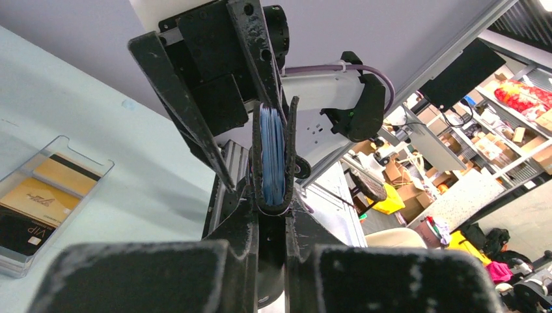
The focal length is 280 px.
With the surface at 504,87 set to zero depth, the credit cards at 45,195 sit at -3350 mm.
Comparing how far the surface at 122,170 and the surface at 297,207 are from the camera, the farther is the surface at 122,170.
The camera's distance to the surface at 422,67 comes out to 760 mm.
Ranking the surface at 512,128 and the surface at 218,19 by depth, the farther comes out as the surface at 512,128.
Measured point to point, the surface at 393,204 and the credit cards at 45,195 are 3323 mm apart.
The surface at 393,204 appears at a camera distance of 3243 mm.
